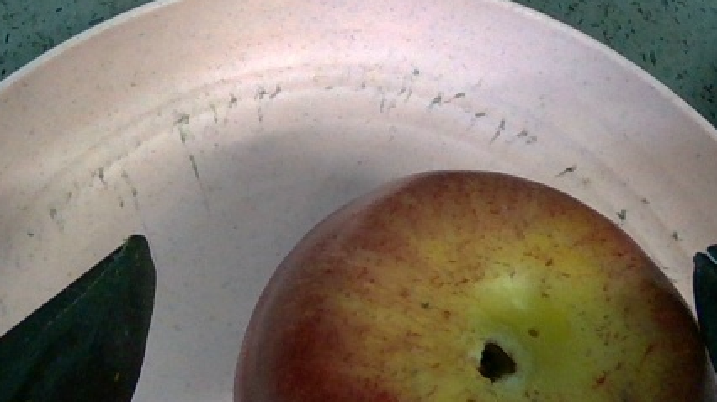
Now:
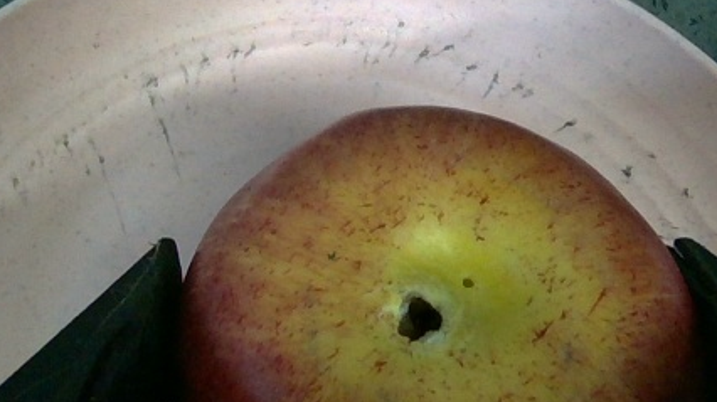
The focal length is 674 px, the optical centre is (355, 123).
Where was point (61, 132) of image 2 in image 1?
[97, 165]
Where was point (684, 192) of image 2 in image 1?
[673, 235]
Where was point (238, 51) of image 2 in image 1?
[264, 92]
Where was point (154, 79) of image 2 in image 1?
[185, 117]
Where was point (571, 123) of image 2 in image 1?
[571, 169]
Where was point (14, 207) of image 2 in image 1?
[51, 236]
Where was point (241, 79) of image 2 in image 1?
[267, 119]
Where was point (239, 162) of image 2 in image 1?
[264, 198]
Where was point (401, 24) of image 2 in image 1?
[416, 72]
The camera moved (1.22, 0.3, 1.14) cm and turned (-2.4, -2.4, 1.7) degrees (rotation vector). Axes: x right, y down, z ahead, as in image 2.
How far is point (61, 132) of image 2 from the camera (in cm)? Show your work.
In image 1: (97, 165)
Lens distortion: small
Without the rotation = (97, 165) rotated by (2.4, 2.4, -1.7) degrees = (130, 143)
Shift in x = 130 − 61 = 69 px
Pixels from centre = 130 − 355 = -225 px
Depth = (focal length × move right − pixels from centre × move ahead) ÷ shift = (674 × 1.22 − (-225) × 1.14) ÷ 69 = (822.28 − (-256.5)) ÷ 69 = 1078.78 ÷ 69 = 15.6 cm
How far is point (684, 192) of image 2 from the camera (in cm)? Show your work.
In image 1: (673, 235)
Lens distortion: small
Without the rotation = (673, 235) rotated by (2.4, 2.4, -1.7) degrees = (709, 198)
Shift in x = 709 − 684 = 25 px
Pixels from centre = 709 − 355 = 354 px
Depth = (focal length × move right − pixels from centre × move ahead) ÷ shift = (674 × 1.22 − 354 × 1.14) ÷ 25 = (822.28 − 403.56) ÷ 25 = 418.72 ÷ 25 = 16.7 cm
